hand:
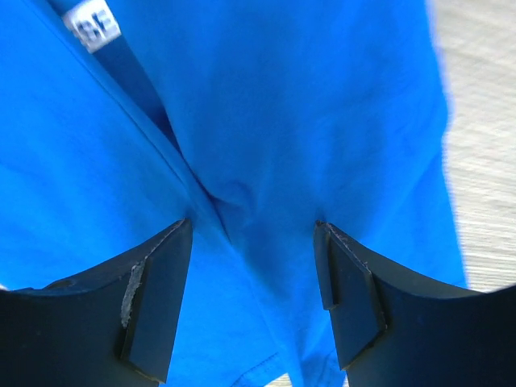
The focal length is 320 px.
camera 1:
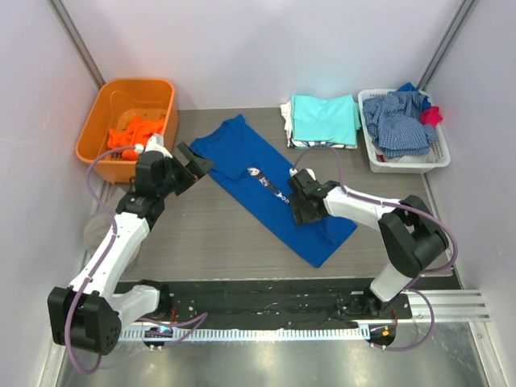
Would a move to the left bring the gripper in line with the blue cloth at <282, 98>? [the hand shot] no
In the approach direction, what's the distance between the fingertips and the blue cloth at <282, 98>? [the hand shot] about 1.3 inches
